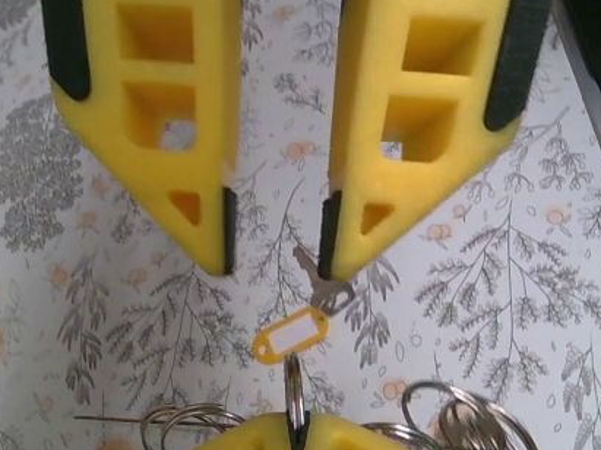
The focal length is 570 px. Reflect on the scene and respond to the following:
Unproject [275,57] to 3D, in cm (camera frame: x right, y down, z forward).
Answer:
(-2.0, -13.1, 44.8)

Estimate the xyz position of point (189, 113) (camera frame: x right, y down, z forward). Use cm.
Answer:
(-1.9, -1.9, 9.6)

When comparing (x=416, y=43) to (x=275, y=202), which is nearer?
(x=416, y=43)

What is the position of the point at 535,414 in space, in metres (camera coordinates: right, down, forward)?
(0.121, 0.098, 0.293)

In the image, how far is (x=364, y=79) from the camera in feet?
0.271

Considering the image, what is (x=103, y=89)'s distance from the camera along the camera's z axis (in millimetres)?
82

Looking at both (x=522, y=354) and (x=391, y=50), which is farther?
(x=522, y=354)

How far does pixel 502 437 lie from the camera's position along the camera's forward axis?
0.292m

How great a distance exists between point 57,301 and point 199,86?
0.356 metres

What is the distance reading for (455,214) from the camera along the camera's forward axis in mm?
354

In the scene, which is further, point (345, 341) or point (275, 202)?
point (275, 202)

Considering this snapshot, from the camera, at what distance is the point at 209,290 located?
370 millimetres

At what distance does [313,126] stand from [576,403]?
24.1 cm

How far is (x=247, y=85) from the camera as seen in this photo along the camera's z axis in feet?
1.453

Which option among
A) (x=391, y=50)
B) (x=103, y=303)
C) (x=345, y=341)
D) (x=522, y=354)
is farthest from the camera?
(x=103, y=303)

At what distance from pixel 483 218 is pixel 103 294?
0.255m

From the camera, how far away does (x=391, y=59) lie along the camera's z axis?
82mm

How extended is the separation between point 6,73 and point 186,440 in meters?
0.388

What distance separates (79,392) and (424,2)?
13.78 inches

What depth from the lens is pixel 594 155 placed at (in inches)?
13.76

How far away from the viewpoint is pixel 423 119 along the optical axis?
0.093 metres

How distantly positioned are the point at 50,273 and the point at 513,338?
31.4cm

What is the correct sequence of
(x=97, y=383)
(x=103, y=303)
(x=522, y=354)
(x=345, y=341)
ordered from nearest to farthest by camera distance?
(x=522, y=354) < (x=345, y=341) < (x=97, y=383) < (x=103, y=303)
